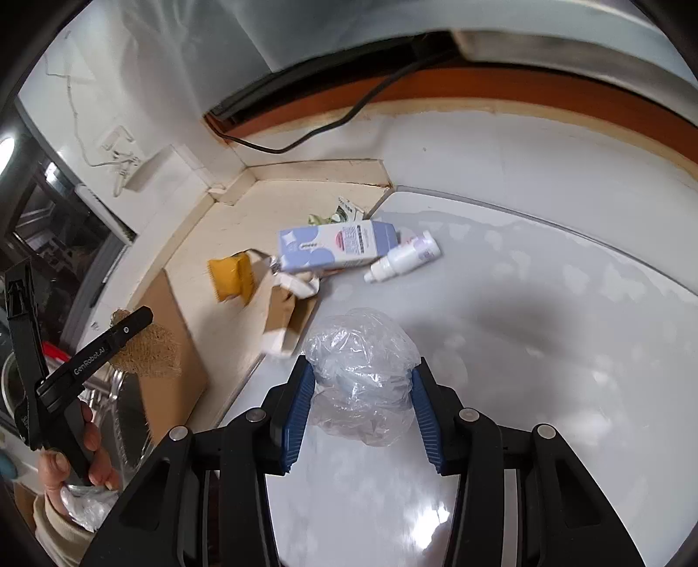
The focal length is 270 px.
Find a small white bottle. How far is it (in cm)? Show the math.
Position in the image: (404, 257)
Opposite edges: (364, 280), (436, 242)
Apparent size = √((436 - 364)² + (280 - 242)²) = 81 px
Real size ≈ 7.4 cm
Distance from the camera = focal length × real size / apparent size = 270 × 7.4 / 81 = 24.7 cm
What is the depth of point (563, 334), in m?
0.157
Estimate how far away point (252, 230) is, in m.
0.427
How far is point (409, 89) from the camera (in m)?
0.179
